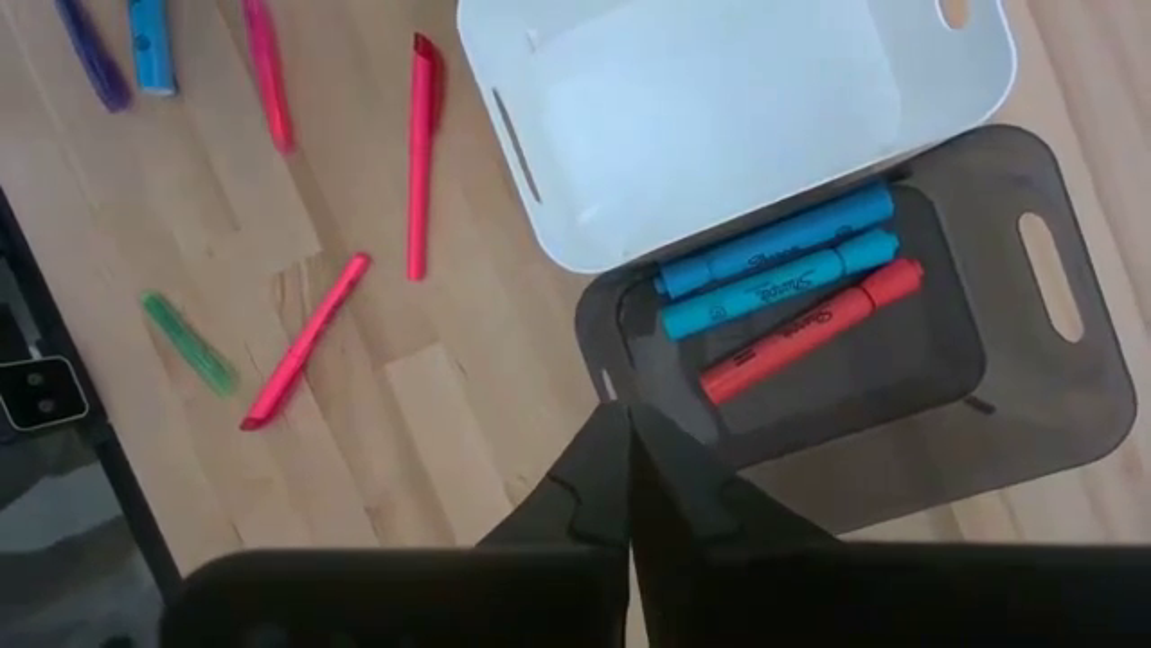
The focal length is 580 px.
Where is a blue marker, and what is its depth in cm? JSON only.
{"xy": [860, 209], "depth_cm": 28.9}
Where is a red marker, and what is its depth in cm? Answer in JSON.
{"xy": [896, 281], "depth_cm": 28.9}
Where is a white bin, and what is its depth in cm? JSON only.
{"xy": [680, 108], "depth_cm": 31.4}
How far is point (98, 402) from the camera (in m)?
0.386
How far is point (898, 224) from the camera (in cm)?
30.4
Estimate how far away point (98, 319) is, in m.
0.383
